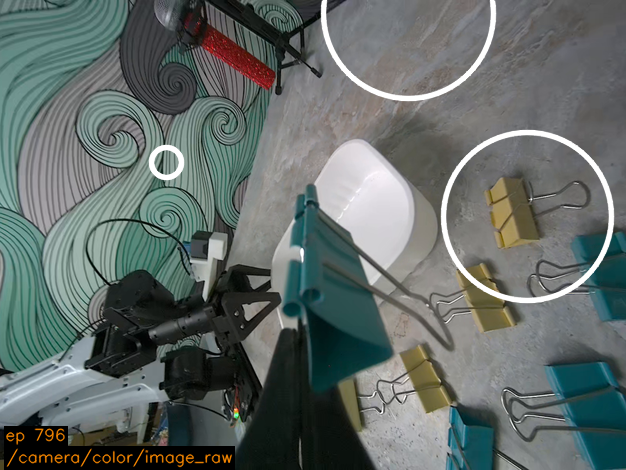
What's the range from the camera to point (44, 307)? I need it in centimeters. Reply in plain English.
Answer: Point (44, 307) sits about 58.7 centimeters away.
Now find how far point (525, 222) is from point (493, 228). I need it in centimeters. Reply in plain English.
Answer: I get 2.3 centimeters.
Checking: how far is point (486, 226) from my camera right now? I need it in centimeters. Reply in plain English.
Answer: 23.9 centimeters, roughly.
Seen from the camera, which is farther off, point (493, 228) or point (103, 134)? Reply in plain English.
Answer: Point (103, 134) sits farther back.
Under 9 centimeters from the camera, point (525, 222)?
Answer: No.
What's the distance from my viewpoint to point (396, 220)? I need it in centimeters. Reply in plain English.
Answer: Looks like 30.8 centimeters.
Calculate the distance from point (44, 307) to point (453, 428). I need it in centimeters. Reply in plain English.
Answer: Looks like 83.6 centimeters.
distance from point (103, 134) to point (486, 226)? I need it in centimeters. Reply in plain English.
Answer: Looks like 77.0 centimeters.
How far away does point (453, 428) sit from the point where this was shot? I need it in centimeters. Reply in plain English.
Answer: 22.7 centimeters, roughly.
